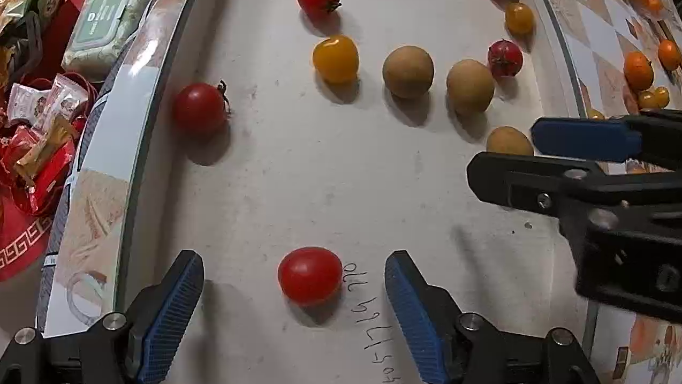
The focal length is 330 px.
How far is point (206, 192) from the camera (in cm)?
14.0
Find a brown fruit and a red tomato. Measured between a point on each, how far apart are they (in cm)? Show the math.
Brown fruit: pixel (408, 68), depth ≈ 13.3 cm
Red tomato: pixel (310, 273), depth ≈ 11.2 cm
Offset in the image plane ≈ 9.2 cm
Depth offset = 13.3 − 11.2 = 2.1 cm
Total distance = √(offset in the image plane² + depth offset²) = √(9.2² + 2.1²) = 9.4 cm
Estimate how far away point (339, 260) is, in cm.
12.2
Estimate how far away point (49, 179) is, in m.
0.289
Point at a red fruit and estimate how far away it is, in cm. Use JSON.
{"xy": [503, 55], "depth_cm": 14.5}
